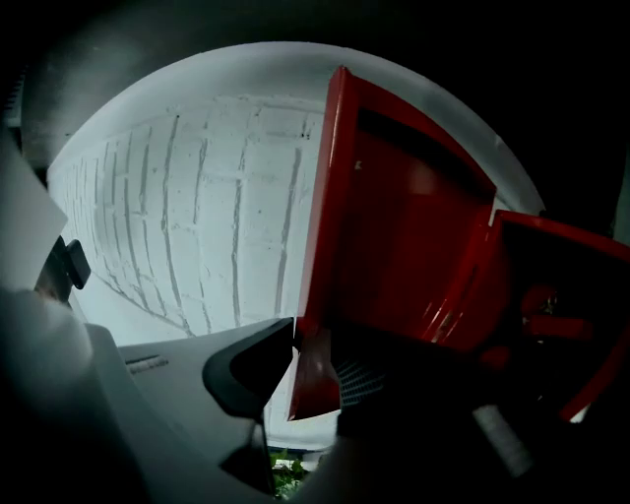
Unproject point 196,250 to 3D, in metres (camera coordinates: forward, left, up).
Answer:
(0.178, 0.170, -0.001)

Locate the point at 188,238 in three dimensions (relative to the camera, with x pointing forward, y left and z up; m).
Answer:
(0.172, 0.180, 0.016)

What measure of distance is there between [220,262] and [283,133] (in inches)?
7.21

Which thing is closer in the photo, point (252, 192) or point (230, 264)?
point (252, 192)

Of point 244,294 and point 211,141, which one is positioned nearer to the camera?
point 211,141

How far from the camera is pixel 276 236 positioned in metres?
0.179

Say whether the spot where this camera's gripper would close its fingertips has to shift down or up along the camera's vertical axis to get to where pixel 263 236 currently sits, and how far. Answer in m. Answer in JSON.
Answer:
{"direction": "up", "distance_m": 0.070}

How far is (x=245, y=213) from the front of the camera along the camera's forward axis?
0.168m

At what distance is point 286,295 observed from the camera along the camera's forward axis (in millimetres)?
205

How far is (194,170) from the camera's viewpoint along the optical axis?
145mm

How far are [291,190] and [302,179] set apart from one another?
18mm

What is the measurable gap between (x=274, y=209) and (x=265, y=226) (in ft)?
0.080

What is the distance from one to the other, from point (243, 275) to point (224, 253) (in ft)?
0.128

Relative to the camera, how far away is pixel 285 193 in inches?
6.44

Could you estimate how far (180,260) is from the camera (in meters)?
0.181

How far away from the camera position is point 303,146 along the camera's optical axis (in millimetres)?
147

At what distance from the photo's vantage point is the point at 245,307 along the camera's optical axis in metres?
0.210

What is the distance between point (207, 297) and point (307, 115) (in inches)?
11.48

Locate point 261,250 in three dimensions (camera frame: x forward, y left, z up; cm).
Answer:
(18.4, 7.0, -0.1)

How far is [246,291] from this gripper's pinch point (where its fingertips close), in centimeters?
13.4

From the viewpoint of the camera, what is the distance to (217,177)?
15.2 cm

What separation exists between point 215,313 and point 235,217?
171mm

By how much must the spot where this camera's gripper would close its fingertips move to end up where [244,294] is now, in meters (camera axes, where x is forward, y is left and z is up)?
(0.096, 0.098, -0.013)
